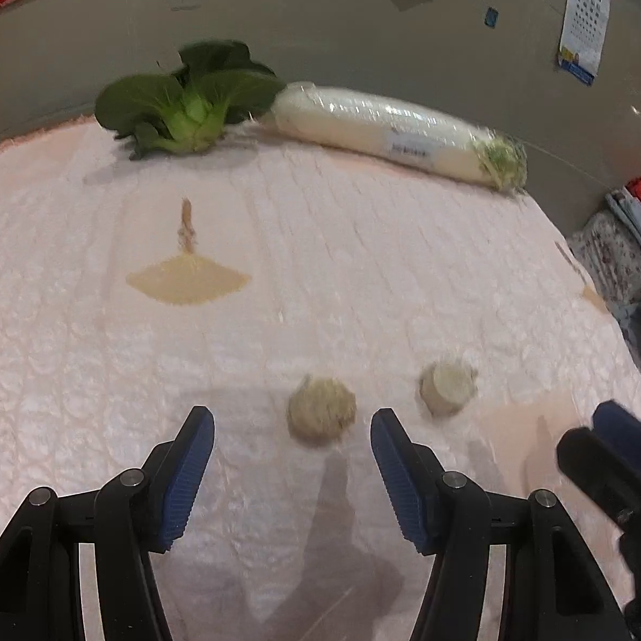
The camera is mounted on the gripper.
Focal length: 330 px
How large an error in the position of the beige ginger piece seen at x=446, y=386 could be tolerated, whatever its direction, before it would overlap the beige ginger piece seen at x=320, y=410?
41 mm.
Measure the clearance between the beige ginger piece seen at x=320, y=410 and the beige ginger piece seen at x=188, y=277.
73 mm.
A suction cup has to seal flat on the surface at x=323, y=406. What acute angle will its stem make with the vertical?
8 degrees.
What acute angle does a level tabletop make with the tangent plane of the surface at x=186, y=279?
1 degree.
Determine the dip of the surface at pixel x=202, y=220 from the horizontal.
0 degrees.
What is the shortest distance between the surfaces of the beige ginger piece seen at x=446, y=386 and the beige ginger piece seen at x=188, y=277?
113 mm.
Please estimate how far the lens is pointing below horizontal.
53 degrees.
